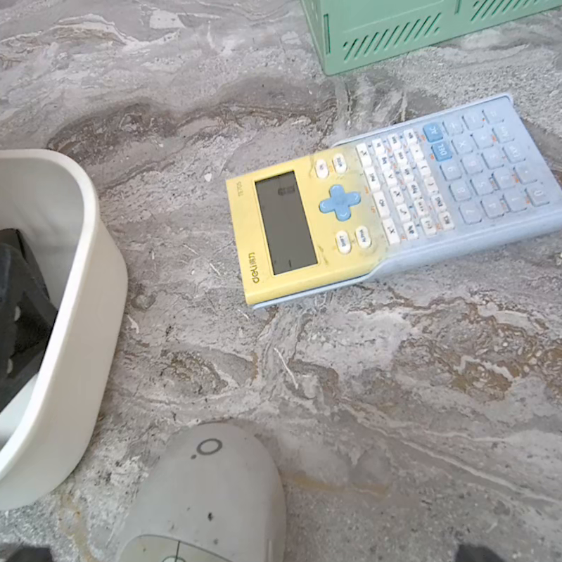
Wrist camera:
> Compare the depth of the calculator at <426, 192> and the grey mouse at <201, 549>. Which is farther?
I'd go with the calculator.
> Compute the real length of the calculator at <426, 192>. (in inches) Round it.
It measures roughly 6 inches.
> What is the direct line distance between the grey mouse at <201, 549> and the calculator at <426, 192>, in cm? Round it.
Best guess: 19 centimeters.
